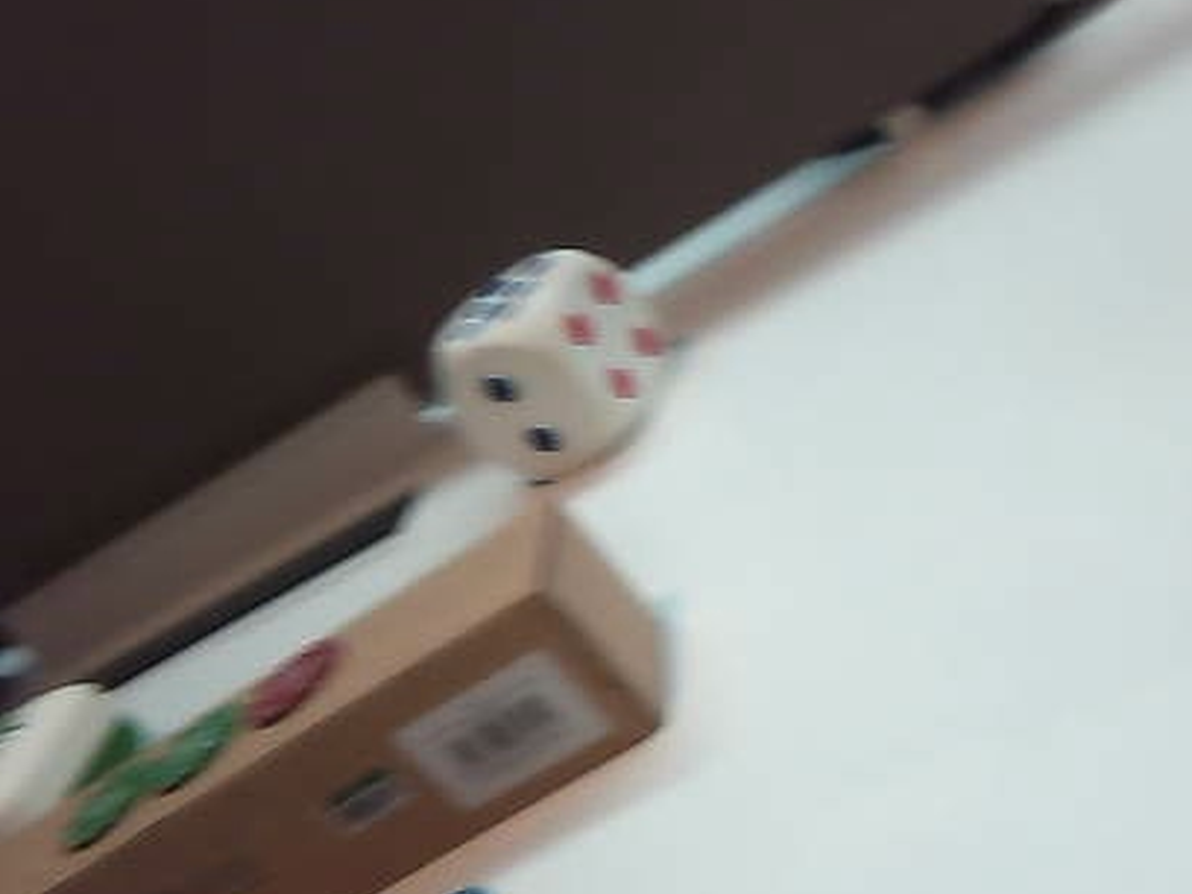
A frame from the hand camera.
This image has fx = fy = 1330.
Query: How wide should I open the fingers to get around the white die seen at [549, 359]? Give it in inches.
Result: 4.3in
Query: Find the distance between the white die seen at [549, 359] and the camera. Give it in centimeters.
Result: 60.8cm
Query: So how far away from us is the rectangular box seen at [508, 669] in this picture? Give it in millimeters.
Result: 421mm
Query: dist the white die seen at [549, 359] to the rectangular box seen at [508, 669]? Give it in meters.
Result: 0.230m
